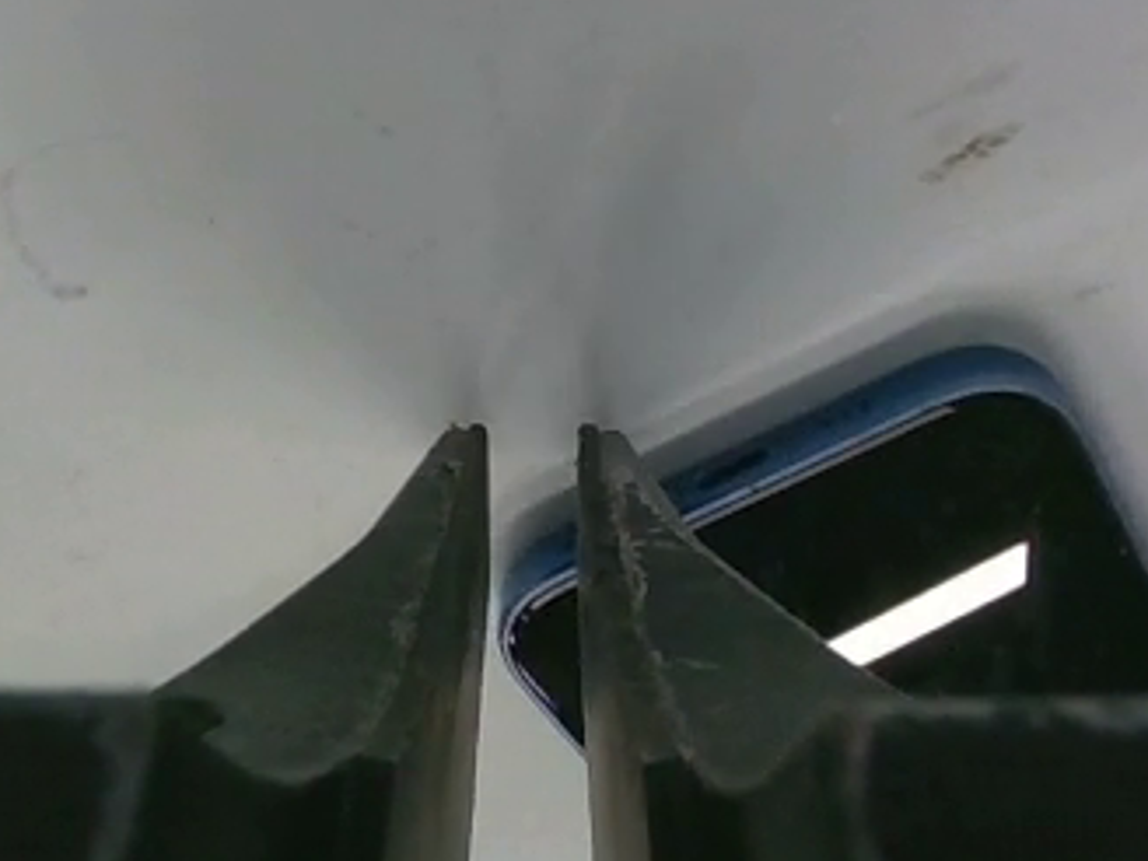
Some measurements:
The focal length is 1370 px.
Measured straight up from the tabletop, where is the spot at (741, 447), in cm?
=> 0.0 cm
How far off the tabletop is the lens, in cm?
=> 12.6 cm
